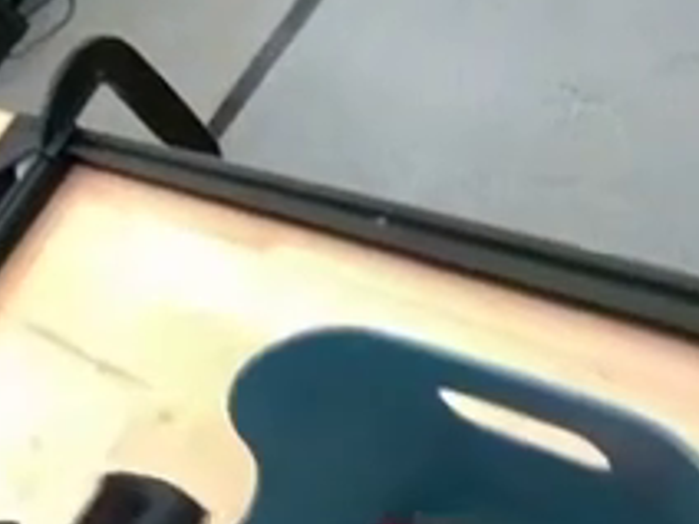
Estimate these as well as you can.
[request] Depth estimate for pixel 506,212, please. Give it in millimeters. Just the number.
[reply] 1652
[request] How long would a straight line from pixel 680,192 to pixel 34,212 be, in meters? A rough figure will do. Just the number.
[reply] 1.02
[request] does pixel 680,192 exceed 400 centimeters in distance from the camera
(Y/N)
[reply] N
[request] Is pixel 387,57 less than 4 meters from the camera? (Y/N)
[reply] Y
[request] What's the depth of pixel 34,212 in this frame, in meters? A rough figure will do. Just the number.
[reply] 0.73
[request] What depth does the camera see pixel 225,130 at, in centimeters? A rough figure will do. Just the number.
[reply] 213
